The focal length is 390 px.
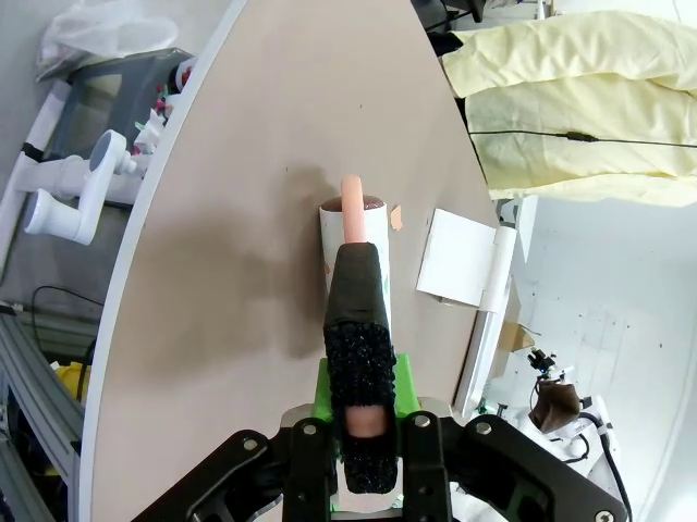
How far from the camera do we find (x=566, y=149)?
68.2 centimetres

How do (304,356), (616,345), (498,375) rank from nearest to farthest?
(304,356)
(498,375)
(616,345)

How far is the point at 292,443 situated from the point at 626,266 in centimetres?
402.6

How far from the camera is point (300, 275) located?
254 millimetres

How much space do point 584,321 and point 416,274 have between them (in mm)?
3503

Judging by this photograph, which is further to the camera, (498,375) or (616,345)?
(616,345)

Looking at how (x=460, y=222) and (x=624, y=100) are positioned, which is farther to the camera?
(x=624, y=100)

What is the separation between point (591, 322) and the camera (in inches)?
126.23

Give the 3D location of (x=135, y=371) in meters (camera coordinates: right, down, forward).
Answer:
(-0.101, 0.042, 0.158)

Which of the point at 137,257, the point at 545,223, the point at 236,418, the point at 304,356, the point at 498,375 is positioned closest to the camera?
the point at 137,257

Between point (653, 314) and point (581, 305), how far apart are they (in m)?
0.764

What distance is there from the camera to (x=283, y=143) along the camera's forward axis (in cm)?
21.3

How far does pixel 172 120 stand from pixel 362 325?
0.129 m

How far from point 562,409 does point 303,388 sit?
0.841 metres

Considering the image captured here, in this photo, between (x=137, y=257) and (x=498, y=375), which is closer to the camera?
(x=137, y=257)

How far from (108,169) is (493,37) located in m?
0.657

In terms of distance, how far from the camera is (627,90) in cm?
54.7

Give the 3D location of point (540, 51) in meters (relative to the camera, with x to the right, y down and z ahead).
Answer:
(0.327, -0.406, 0.559)

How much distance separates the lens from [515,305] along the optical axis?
258.6 cm

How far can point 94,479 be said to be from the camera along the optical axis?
0.459 ft

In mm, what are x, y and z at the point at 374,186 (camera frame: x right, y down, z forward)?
(15, -78, 316)

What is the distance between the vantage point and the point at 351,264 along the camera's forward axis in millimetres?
148

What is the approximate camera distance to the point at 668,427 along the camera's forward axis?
261.8 centimetres
